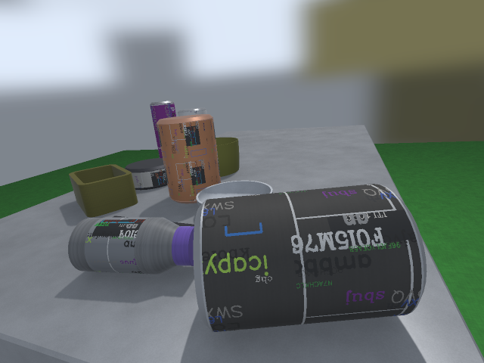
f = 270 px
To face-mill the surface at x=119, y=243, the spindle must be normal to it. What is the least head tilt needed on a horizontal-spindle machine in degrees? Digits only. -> 34
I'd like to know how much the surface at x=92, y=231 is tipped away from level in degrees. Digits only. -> 34
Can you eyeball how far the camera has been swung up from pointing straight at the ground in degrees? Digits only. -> 73
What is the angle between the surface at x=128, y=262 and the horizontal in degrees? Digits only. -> 86
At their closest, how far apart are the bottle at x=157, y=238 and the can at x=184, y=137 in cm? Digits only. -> 11.4
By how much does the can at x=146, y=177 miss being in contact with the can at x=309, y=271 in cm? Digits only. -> 26.6
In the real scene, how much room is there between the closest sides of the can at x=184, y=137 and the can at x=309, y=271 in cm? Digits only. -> 16.1
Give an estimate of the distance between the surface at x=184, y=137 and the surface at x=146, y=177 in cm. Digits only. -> 13.5
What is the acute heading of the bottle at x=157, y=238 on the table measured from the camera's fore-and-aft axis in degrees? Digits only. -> 78
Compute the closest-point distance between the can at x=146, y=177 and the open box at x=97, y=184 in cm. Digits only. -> 1.0
